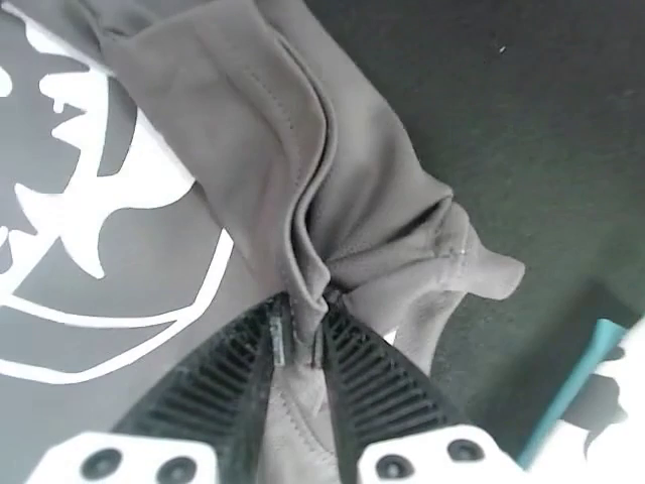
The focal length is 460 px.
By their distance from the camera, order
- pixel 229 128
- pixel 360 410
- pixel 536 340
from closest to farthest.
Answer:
pixel 360 410, pixel 229 128, pixel 536 340

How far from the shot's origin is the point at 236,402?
0.092 m

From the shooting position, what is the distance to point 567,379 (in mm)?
190

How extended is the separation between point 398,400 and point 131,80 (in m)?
0.121

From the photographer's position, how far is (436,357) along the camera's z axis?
185 millimetres

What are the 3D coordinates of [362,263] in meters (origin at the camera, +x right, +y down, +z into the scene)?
(0.014, 0.009, 0.145)

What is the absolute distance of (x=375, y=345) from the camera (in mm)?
107

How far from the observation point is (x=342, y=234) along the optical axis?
146 millimetres

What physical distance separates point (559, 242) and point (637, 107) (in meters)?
0.065

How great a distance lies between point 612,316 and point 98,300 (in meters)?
0.203

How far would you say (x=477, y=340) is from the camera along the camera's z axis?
0.613ft

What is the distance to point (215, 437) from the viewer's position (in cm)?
8.3

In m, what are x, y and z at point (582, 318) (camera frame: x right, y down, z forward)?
(0.111, 0.035, 0.194)

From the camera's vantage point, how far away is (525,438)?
192mm

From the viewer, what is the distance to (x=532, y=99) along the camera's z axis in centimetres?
18.3

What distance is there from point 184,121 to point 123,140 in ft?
0.072

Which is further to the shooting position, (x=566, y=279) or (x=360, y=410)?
(x=566, y=279)

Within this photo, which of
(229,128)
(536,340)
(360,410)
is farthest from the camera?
(536,340)

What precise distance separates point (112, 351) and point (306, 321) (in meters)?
0.071

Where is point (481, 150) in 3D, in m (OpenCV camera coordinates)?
(0.065, -0.033, 0.181)

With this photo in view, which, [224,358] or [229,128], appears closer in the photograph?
[224,358]

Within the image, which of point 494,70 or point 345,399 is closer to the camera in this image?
point 345,399
